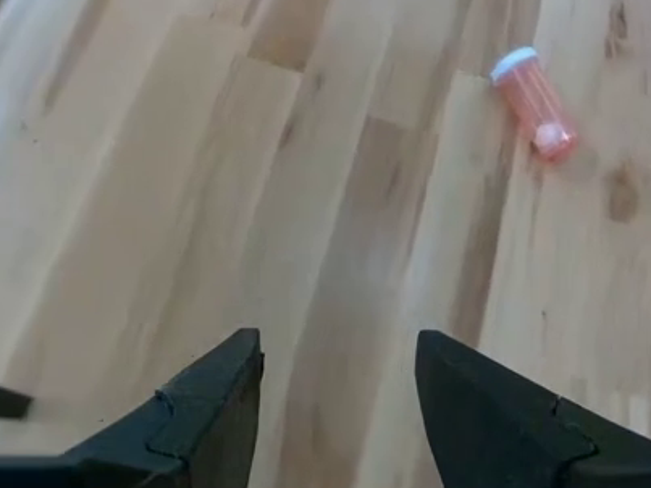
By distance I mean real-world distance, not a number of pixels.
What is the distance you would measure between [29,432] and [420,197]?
0.750 ft

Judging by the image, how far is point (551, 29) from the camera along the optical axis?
341 millimetres

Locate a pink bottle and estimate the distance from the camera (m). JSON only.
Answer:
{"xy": [535, 107], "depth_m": 0.304}

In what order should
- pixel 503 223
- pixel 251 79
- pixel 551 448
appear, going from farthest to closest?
pixel 251 79 > pixel 503 223 > pixel 551 448

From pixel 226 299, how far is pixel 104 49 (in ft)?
0.575

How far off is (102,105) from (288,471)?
224 millimetres

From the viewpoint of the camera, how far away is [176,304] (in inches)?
10.25

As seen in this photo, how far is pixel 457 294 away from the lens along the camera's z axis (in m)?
0.274

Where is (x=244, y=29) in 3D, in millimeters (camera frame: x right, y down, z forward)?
(-50, -132, 325)

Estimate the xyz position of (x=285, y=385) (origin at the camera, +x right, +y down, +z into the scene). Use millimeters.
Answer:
(-20, 68, 250)

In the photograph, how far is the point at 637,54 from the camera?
0.339 m

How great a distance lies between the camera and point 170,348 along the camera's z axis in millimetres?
252

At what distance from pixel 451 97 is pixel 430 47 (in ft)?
0.124

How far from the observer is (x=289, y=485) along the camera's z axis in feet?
0.769

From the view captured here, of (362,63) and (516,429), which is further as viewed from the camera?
(362,63)

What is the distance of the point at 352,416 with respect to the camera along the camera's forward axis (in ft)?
0.813

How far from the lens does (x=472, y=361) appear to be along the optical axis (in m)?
0.089

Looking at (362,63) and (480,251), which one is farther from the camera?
(362,63)
